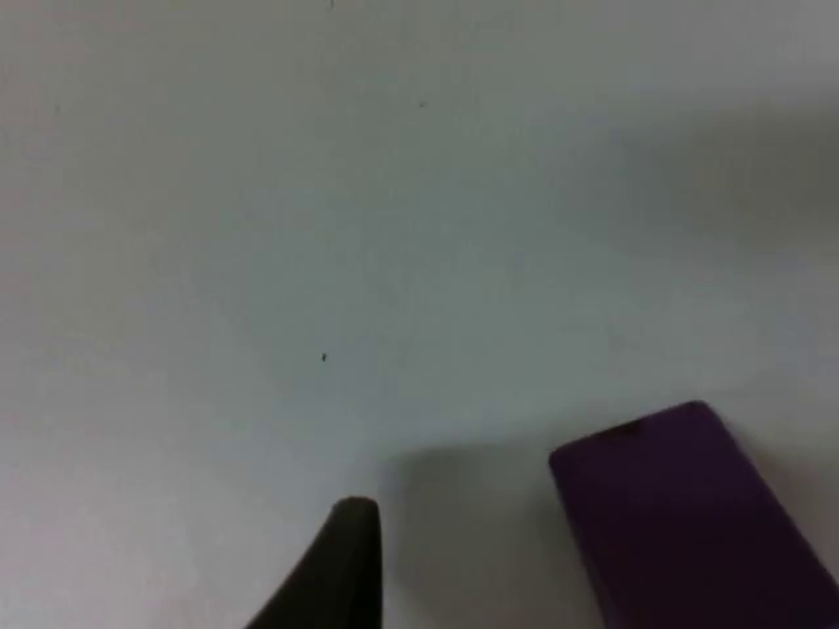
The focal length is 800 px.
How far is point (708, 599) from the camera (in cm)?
11.3
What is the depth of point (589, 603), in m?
0.14
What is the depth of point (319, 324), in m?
0.14
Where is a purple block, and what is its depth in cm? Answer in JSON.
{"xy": [688, 544], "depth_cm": 11.9}
